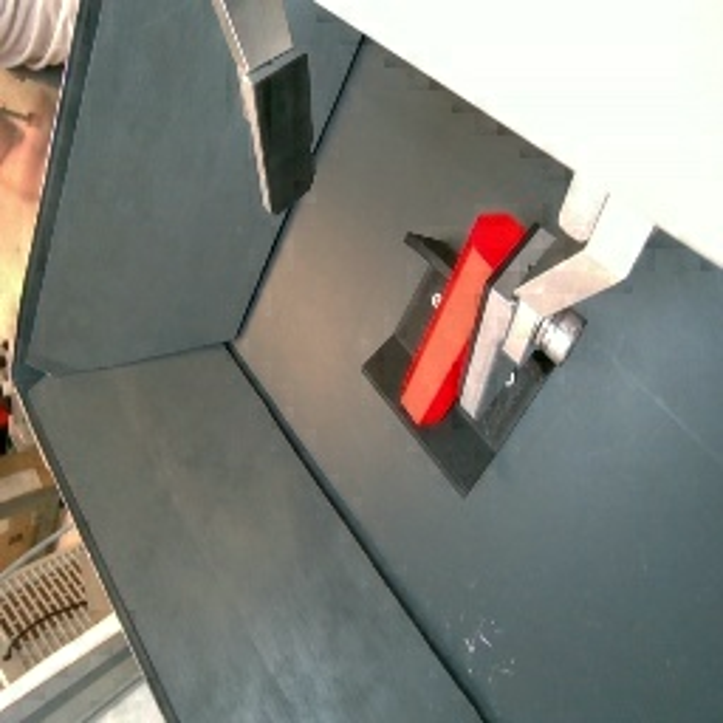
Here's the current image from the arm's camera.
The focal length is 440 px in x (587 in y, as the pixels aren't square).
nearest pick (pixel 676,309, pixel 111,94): pixel 676,309
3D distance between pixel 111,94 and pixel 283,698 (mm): 441
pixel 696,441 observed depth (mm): 299
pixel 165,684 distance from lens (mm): 398
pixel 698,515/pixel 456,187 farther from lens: pixel 456,187
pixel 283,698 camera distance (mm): 392
